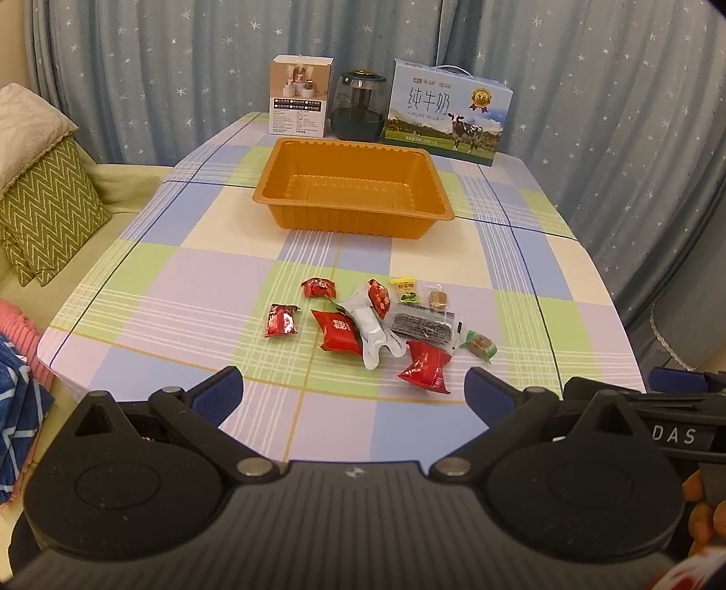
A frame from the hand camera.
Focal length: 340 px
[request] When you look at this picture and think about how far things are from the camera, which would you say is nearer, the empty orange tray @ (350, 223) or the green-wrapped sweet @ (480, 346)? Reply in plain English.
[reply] Looks like the green-wrapped sweet.
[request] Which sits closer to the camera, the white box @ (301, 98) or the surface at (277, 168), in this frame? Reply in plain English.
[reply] That's the surface at (277, 168).
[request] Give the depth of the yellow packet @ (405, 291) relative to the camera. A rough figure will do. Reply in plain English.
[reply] Estimated at 0.41 metres.
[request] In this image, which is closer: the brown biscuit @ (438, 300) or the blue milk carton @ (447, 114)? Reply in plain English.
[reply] The brown biscuit, it seems.
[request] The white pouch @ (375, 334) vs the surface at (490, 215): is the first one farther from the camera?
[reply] No
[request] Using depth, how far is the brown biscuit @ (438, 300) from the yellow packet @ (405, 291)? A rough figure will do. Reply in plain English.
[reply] I get 0.04 metres.
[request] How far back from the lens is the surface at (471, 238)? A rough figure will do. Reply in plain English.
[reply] It's roughly 0.53 metres from the lens.
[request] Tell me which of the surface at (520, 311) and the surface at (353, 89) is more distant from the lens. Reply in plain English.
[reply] That would be the surface at (353, 89).
